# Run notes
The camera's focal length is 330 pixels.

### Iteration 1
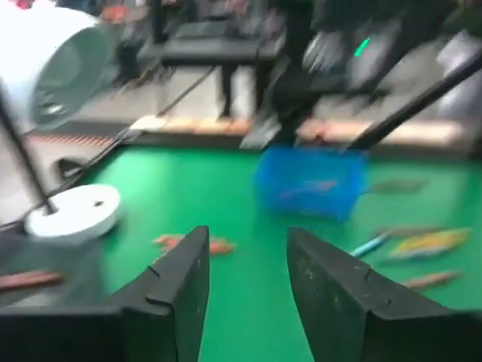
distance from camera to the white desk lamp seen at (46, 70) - 28.3 cm
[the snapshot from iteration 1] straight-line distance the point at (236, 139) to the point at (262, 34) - 53.8 cm
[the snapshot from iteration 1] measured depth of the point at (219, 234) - 46.1 cm

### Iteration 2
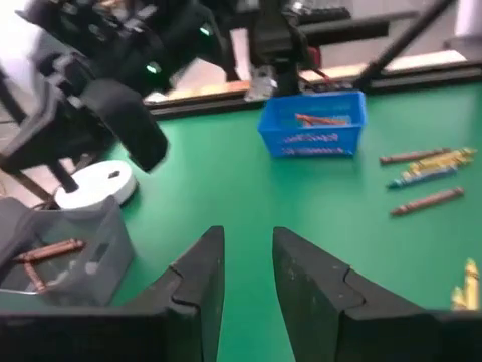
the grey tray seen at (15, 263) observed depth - 41.7 cm
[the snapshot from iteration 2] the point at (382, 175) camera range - 44.4 cm
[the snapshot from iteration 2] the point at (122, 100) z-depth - 18.8 cm
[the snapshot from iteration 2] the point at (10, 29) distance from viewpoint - 30.0 cm
